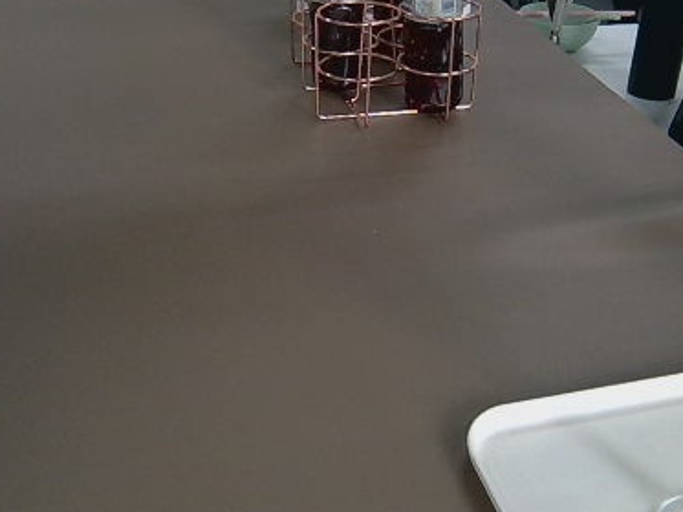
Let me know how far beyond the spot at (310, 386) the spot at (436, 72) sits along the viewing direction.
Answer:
312 millimeters
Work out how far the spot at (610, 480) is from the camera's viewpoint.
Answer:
468 millimeters
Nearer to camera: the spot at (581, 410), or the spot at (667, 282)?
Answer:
the spot at (581, 410)
